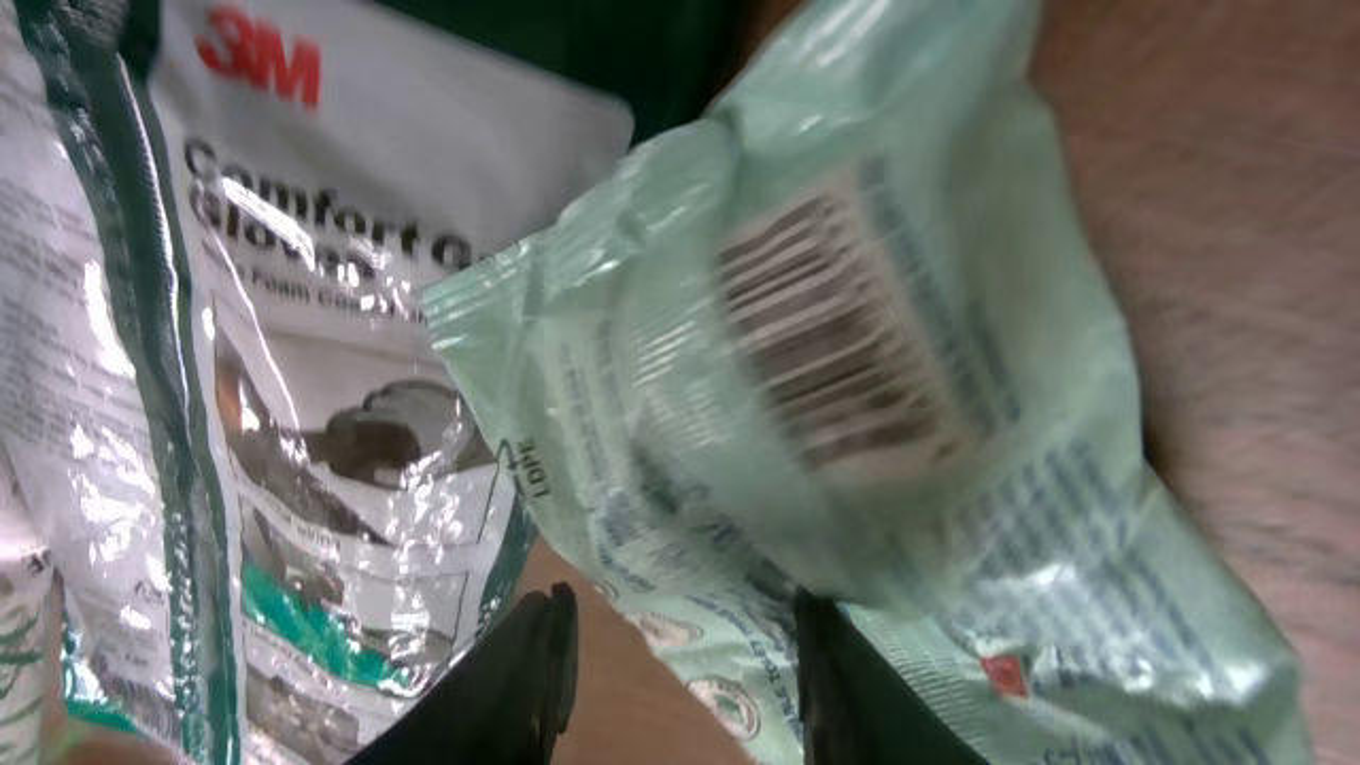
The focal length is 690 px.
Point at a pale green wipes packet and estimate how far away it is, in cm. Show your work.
Position in the image: (791, 362)
Edges: (584, 569), (1130, 354)
Apparent size = √((1130 - 584)² + (569 - 354)²) = 587 px
Real size ≈ 7.2 cm
Depth = focal length · real size / apparent size = 690 · 7.2 / 587 = 8.5 cm
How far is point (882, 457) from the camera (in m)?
0.082
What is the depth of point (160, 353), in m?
0.119
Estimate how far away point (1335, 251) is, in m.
0.076
